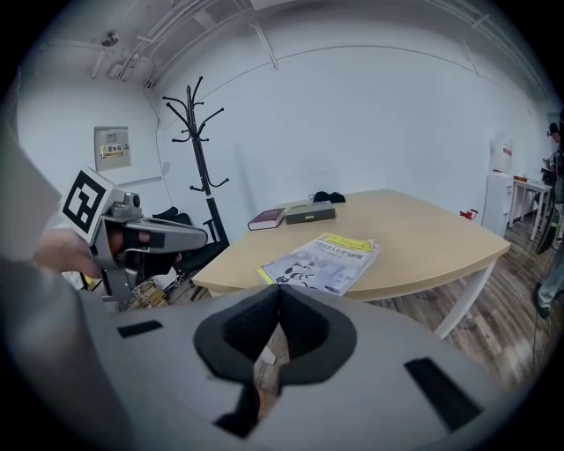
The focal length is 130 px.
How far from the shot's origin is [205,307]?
65 millimetres

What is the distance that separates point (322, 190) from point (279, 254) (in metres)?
0.88

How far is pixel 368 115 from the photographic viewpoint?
79.4cm

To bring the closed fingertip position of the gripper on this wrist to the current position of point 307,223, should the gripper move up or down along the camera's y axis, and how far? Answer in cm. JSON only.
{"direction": "up", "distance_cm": 4.3}

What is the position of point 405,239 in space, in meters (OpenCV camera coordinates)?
(0.359, 0.052, 0.302)

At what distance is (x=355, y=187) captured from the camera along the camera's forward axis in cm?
102.9

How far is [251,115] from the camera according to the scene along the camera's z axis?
3.349ft

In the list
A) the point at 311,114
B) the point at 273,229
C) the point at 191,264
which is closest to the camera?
the point at 273,229

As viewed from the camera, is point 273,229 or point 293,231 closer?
point 293,231

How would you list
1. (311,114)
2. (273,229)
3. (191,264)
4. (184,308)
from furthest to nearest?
(191,264)
(311,114)
(273,229)
(184,308)

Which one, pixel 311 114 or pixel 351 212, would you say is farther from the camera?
pixel 311 114

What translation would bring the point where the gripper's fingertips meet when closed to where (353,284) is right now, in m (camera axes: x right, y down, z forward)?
(0.148, 0.071, 0.123)

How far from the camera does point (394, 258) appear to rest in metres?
0.25

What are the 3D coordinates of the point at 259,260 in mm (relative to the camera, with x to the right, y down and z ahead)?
(-70, 121, 398)

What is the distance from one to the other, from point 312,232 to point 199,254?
1.29m

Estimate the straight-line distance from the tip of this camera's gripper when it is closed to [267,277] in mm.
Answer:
196

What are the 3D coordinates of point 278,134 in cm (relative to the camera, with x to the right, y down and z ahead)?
(-2.7, -75.2, 103.3)

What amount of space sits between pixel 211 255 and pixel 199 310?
51.85 inches

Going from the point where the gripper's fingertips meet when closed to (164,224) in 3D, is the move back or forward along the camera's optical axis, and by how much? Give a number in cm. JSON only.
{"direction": "forward", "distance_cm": 5.9}

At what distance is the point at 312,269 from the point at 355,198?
76.6 centimetres

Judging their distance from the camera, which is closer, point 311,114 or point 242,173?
point 311,114

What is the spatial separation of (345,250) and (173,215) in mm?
1945

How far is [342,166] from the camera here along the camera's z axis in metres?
1.00

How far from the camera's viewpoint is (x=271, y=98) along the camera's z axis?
92.6 cm

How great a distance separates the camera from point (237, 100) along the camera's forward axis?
39.02 inches

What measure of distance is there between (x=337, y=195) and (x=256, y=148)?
2.717 ft

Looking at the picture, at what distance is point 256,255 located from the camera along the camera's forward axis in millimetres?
432
